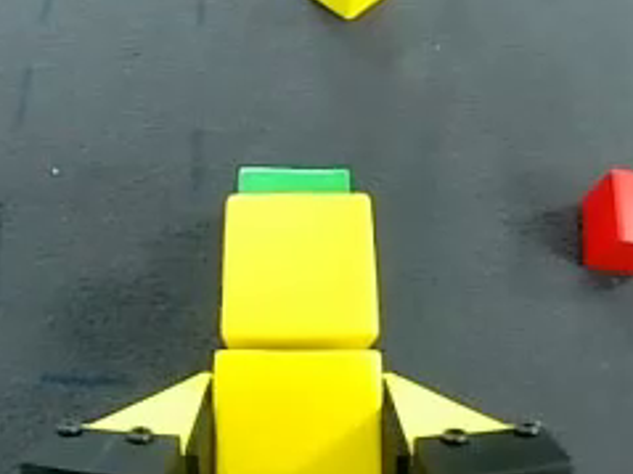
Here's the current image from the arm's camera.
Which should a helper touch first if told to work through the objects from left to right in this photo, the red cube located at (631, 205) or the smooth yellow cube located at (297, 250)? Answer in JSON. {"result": "the smooth yellow cube"}
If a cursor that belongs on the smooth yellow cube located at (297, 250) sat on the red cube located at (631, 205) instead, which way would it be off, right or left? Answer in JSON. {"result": "right"}
